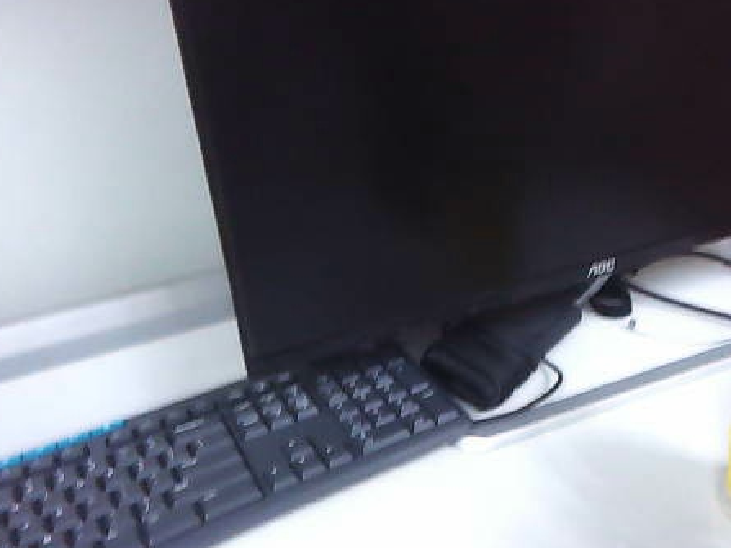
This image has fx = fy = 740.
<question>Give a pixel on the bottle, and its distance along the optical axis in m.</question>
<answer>I don't see any bottle in this image.</answer>
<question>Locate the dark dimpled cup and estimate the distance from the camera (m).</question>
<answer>This photo doesn't show any dark dimpled cup.</answer>
<question>What's the depth to point column 396, row 154? Roughly is fine. Answer in a sentence.</question>
<answer>Looking through the camera, point column 396, row 154 is about 0.44m away.</answer>
<question>Where in the image can you see the black keyboard?</question>
<answer>column 151, row 476</answer>
<question>How far is the small logo from me, looking through this camera? Roughly is fine. Answer in a sentence.</question>
<answer>From the look of it, the small logo is 0.55m from the camera.</answer>
